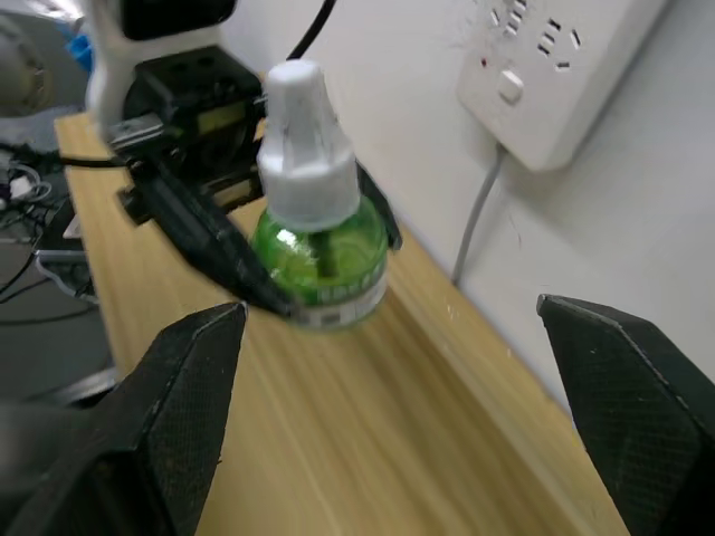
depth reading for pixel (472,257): 0.391 meters
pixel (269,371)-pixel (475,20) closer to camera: pixel (475,20)
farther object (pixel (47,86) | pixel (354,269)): pixel (47,86)
